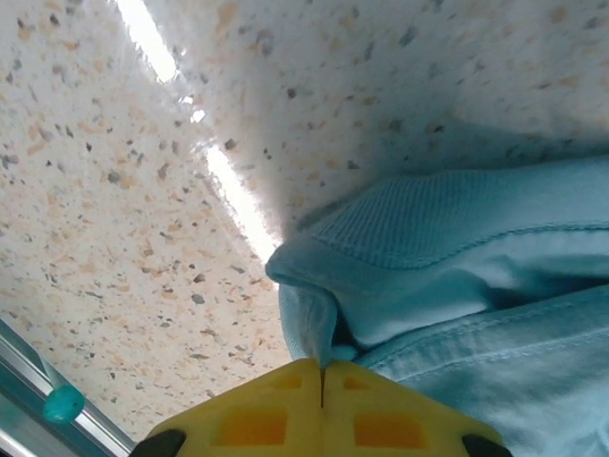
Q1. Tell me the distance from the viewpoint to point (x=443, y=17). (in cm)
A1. 7.6

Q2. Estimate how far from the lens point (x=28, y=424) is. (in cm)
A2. 17.3

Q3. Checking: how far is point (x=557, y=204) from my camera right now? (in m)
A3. 0.088

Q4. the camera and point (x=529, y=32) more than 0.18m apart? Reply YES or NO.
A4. NO

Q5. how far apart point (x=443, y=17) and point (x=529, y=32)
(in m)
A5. 0.016

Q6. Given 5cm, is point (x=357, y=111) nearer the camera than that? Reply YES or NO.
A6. NO

